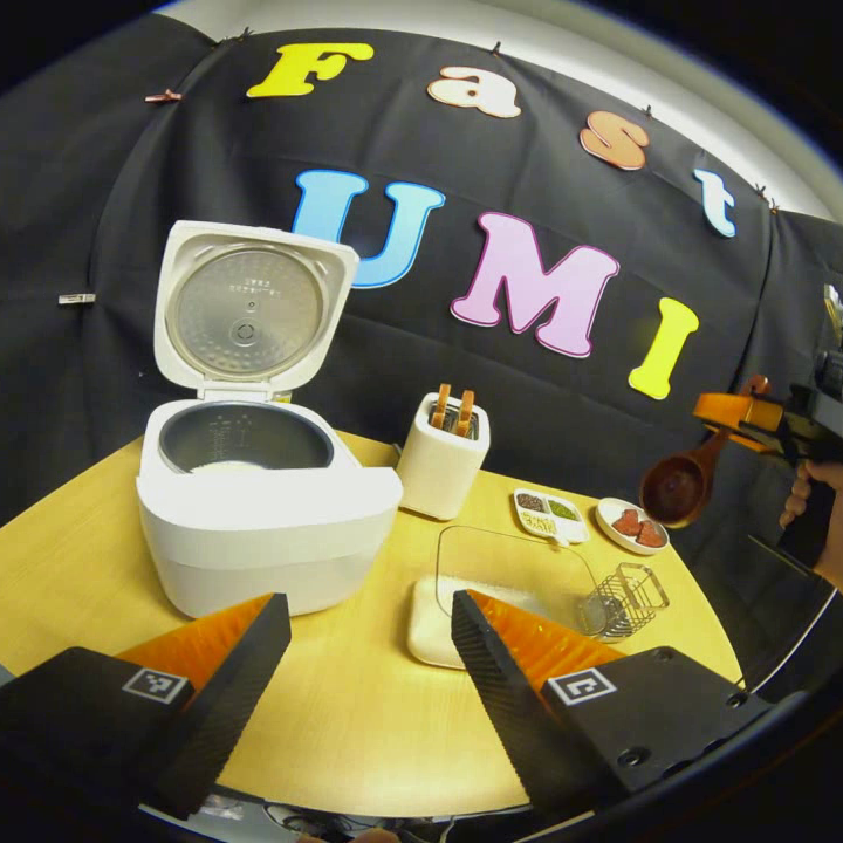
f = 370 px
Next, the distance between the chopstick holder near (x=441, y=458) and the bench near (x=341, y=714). 41.5 cm
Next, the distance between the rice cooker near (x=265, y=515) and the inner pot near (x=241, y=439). 28.7 cm
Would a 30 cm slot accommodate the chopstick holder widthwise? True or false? True
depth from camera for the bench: 24.9 cm
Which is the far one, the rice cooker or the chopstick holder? The chopstick holder
